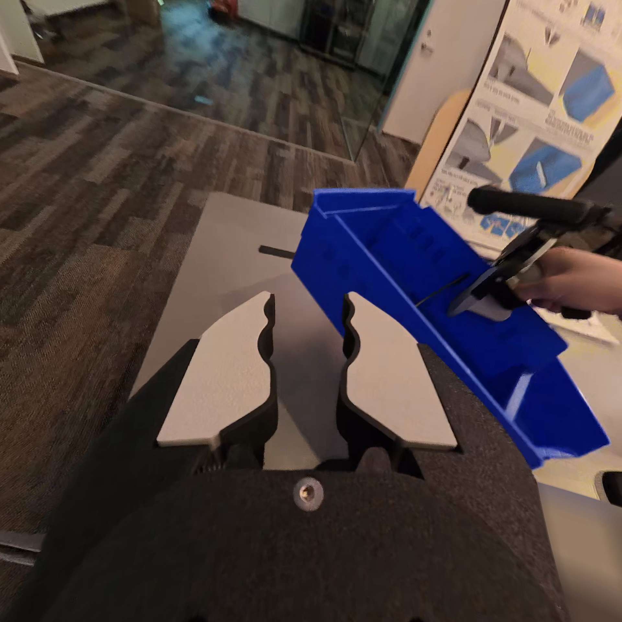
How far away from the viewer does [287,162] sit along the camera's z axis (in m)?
2.361

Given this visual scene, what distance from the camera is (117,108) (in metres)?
2.098

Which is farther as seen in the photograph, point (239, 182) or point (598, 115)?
point (239, 182)

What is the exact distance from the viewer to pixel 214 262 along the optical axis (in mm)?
507

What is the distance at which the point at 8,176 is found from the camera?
1389mm

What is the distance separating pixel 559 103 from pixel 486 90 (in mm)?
140

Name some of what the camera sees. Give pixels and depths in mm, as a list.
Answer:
- blue plastic bin (397,269): 425 mm
- poster board (538,118): 445 mm
- grey table (229,269): 508 mm
- short dark rod (272,250): 574 mm

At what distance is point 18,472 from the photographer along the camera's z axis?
77.1cm

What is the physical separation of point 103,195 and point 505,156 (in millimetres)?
1899

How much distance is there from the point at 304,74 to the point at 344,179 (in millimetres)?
3164

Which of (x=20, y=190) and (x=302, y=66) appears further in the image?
(x=302, y=66)

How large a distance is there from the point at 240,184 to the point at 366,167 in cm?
152.5

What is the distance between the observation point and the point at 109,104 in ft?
6.858

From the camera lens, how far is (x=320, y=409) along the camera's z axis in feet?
1.317

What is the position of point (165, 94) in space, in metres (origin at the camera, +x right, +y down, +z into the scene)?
(-1.380, -2.045, 2.468)

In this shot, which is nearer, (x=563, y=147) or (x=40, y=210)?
(x=563, y=147)

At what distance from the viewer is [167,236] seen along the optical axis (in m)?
1.459

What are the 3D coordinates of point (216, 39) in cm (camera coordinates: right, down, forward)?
(-146.7, -420.1, 404.1)
